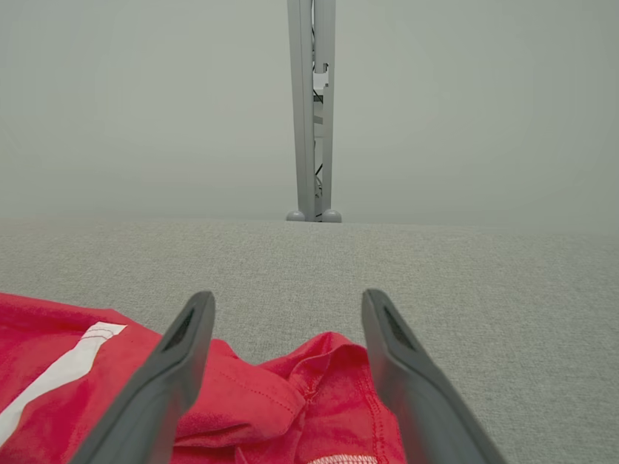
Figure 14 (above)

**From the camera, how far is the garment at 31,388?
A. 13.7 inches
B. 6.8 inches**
B

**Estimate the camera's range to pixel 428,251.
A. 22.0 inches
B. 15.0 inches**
B

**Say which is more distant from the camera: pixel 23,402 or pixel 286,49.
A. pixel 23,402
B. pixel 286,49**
B

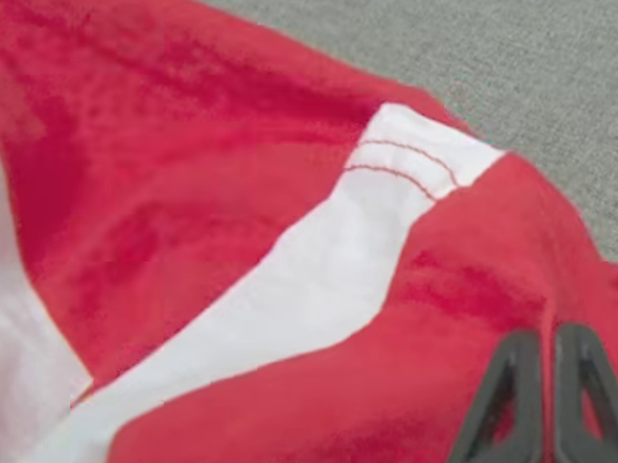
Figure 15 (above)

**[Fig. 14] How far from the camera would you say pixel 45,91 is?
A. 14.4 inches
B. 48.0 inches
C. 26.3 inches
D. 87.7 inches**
C

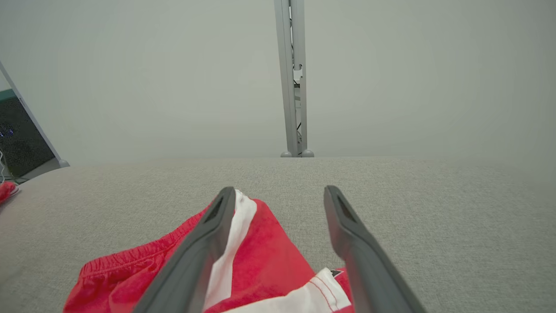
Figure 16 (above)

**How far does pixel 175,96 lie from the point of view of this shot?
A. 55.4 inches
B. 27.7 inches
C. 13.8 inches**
B

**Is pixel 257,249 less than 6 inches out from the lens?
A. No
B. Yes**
A

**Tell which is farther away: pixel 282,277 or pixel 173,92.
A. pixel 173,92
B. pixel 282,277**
A

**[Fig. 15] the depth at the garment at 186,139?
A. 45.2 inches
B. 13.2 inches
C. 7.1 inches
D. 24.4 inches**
C

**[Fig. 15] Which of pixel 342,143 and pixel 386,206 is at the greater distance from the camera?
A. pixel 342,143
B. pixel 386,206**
A

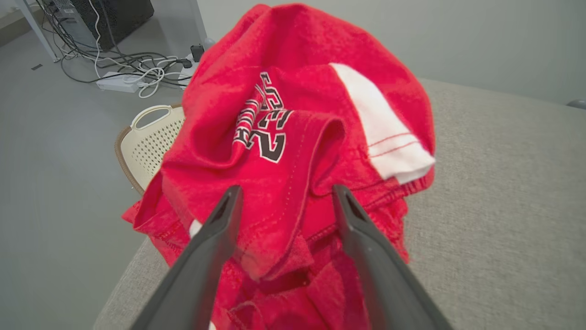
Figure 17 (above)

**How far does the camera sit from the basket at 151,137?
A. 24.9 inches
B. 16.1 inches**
A

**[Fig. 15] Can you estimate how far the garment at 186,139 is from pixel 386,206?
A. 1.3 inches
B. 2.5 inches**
B

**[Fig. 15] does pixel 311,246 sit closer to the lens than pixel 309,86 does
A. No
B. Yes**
B

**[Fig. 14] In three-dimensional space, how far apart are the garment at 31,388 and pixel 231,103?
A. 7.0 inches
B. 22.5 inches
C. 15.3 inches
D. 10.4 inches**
B

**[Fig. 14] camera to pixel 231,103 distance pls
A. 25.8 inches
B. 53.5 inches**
A

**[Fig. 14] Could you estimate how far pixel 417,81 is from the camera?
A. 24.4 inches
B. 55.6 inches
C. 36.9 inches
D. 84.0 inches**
A

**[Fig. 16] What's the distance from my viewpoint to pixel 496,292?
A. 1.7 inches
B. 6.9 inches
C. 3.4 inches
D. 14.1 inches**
B

